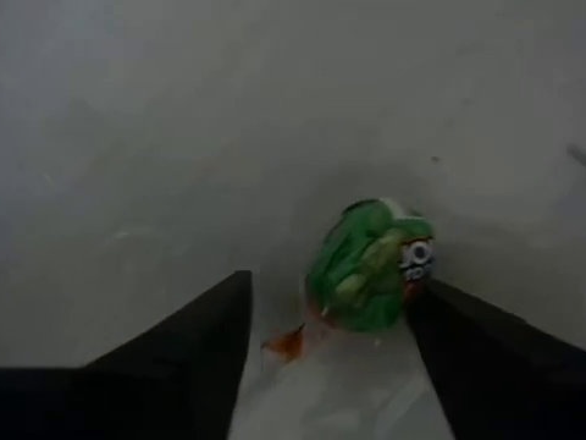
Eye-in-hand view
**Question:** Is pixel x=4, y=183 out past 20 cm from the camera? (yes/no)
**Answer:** no

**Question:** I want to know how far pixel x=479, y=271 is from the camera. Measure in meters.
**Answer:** Depth: 0.101 m.

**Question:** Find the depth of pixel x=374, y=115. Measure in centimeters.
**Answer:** Maybe 10.5 cm.

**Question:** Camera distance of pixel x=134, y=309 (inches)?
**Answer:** Approximately 4.6 in.

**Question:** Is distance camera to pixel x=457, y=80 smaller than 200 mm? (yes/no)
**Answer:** yes

